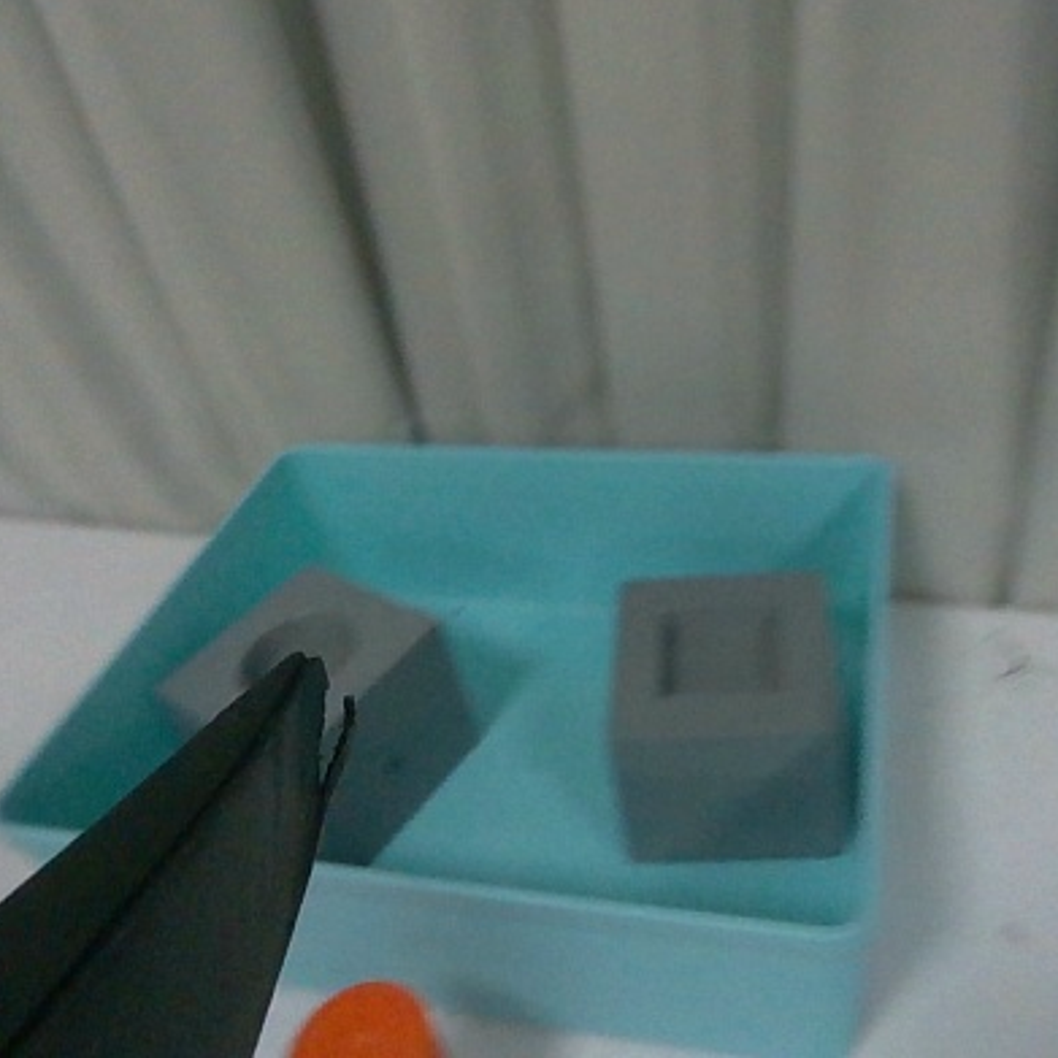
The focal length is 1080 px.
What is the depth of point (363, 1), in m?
0.430
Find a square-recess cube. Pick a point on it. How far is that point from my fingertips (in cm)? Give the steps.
Where the fingertips would meet: pixel (717, 663), depth ≈ 10.0 cm
Square-recess cube: pixel (729, 718), depth ≈ 40.2 cm
Ahead = object depth - fingertip depth = 40.2 - 10.0 = 30.2 cm
Right of the fingertips ≈ 2.8 cm
Down from the fingertips ≈ 8.8 cm
Total distance = sqrt(ahead^2 + right^2 + down^2) = sqrt(30.2^2 + 2.8^2 + 8.8^2) = 31.6 cm
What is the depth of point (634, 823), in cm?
42.8
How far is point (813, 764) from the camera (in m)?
0.403
